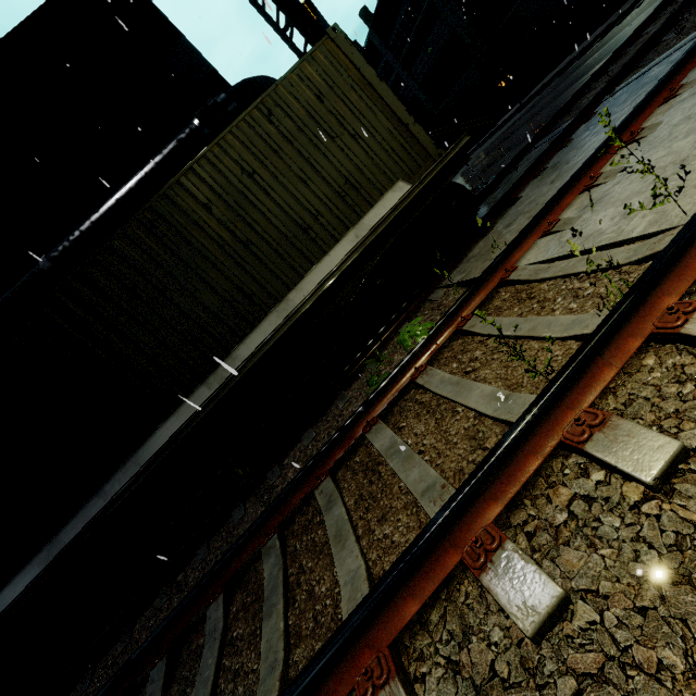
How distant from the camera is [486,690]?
4.51 feet

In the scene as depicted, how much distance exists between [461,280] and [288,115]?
3.76m

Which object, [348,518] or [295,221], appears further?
[295,221]

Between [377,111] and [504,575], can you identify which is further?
[377,111]

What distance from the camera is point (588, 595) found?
4.43 ft

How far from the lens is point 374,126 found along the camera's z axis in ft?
19.1

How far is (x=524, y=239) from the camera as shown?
13.3ft

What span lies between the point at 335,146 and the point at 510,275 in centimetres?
372

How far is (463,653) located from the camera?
4.96ft

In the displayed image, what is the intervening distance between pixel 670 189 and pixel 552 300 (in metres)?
1.20

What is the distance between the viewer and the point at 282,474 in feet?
17.2

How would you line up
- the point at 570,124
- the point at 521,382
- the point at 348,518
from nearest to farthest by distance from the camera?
the point at 521,382
the point at 348,518
the point at 570,124

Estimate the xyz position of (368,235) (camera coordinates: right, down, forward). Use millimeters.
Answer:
(327, -1828, 5652)

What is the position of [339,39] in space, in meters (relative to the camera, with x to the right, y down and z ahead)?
(-0.13, -4.92, 5.56)

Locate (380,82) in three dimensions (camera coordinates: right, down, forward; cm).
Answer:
(53, -437, 572)

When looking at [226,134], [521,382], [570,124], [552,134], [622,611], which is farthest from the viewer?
[552,134]

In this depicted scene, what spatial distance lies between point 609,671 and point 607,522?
1.65 ft

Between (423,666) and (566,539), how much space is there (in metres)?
0.86

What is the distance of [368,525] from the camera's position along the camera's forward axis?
2.69m

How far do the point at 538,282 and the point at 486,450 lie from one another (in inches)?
79.5

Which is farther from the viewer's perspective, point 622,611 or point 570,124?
point 570,124

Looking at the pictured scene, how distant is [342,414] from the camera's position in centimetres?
522

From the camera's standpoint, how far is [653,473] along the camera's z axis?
56.1 inches
